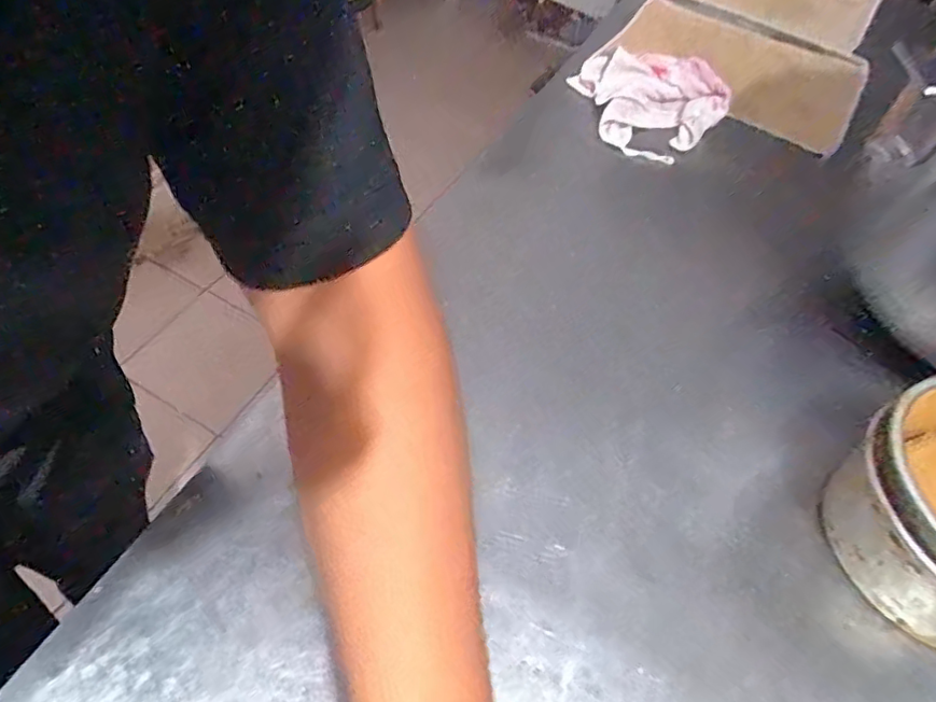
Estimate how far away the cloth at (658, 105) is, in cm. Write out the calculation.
Edges: (569, 86), (729, 86)
Real size ≈ 17.8 cm
Size in pixels = 729 - 569 = 160 px
Focal length ≈ 630 px
Depth = focal length × real size / size in pixels = 630 × 17.8 / 160 = 70.1 cm
